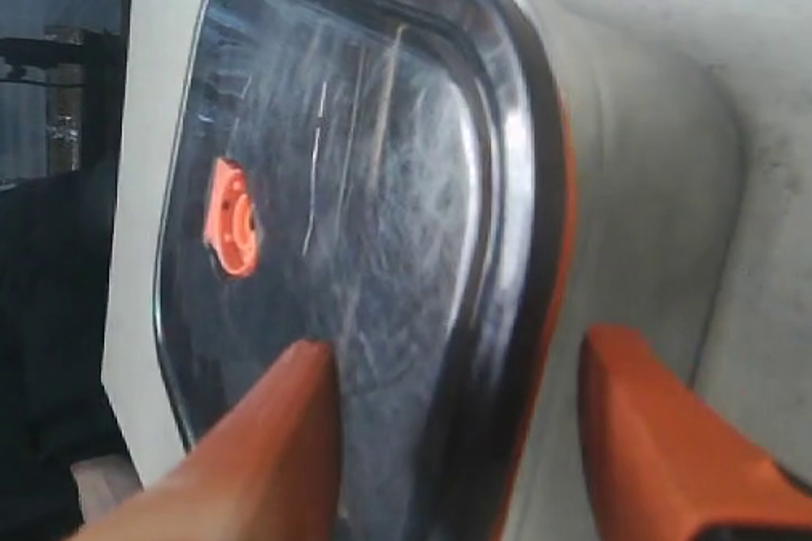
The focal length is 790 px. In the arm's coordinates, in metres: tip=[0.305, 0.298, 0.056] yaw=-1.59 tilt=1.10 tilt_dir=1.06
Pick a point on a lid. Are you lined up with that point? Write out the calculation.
Lid: at (361, 183)
Spot straight below the gripper: (464, 402)
Gap right in the image ≈ -0.037 m
Gap up in the image ≈ 0.035 m
Image right, in the arm's axes = (cos(yaw), sin(yaw)) = (cos(-1.59), sin(-1.59)) = (-0.019, -1.000)
Image up, in the arm's axes = (-sin(yaw), cos(yaw)) = (1.000, -0.019)
Move = gap right * image right + gap up * image up = -0.037 * (-0.019, -1.000) + 0.035 * (1.000, -0.019) = (0.036, 0.036) m
Target = tip + move = (0.305, 0.298) + (0.036, 0.036) = (0.341, 0.334) m
Distance to move = sqrt(0.036^2 + 0.036^2) = 0.051 m
Lined up (within 0.02 m)? 0.051 >= 0.02, so no
